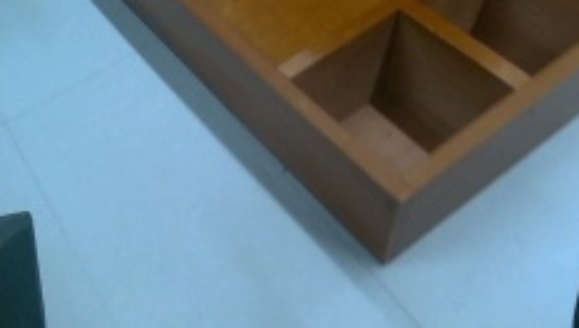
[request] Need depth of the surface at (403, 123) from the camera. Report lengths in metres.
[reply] 0.241 m
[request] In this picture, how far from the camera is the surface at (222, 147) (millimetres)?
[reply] 245 mm
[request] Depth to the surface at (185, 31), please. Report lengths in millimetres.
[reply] 245 mm
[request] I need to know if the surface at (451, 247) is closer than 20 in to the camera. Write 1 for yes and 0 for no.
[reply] 1
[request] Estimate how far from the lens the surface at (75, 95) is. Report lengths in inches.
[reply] 10.6 in
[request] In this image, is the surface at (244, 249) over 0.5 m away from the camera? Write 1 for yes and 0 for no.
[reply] 0
